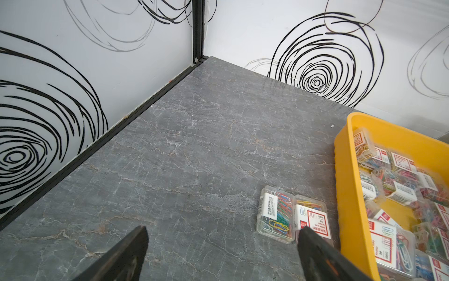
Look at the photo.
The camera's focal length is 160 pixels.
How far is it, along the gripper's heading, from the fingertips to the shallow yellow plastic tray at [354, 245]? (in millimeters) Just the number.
62

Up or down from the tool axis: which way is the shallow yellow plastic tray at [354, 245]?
down

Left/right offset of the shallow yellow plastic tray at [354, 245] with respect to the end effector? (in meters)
right by 0.170

